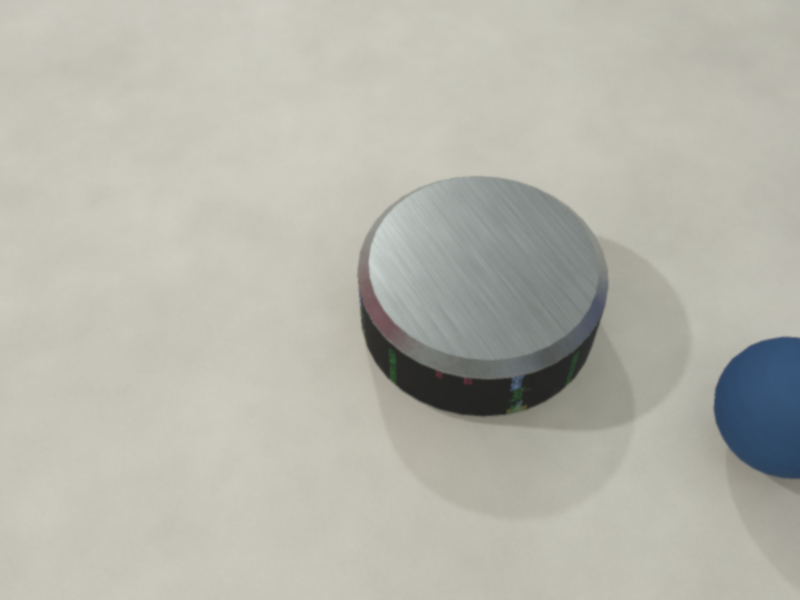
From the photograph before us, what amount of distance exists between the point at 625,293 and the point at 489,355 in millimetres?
82

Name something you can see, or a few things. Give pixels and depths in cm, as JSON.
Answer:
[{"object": "can", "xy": [481, 295], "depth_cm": 29.5}]

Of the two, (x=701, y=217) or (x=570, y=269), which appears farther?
(x=701, y=217)

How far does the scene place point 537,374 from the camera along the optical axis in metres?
0.286

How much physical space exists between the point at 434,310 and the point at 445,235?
0.031 metres

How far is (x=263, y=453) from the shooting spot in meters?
0.301

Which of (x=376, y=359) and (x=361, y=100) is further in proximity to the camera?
(x=361, y=100)

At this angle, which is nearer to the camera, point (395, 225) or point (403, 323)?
point (403, 323)

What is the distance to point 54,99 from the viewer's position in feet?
1.311

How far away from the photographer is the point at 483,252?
1.000 ft

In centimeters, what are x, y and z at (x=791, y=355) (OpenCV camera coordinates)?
(11.8, 1.7, 27.1)

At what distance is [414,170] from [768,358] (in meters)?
0.162

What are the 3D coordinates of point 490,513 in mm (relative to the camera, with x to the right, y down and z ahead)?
(29, 69, 289)

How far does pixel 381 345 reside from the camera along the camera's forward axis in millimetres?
299

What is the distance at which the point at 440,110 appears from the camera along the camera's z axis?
39.4 cm

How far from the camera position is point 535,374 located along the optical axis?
285 mm

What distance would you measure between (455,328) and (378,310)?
0.026m

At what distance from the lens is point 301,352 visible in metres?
0.324
